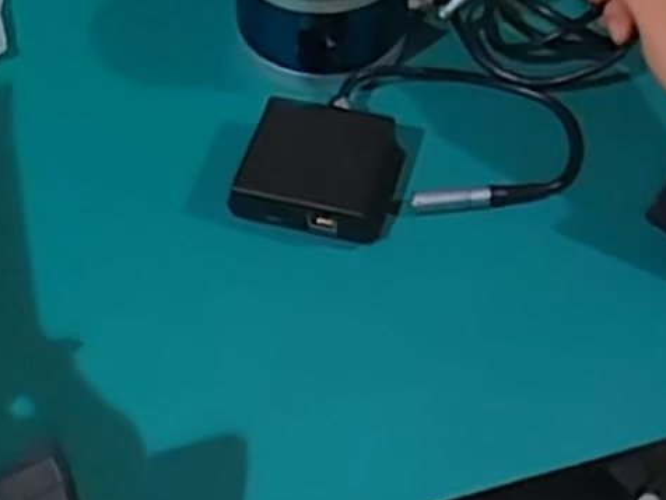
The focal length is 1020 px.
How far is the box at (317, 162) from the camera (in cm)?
54.3
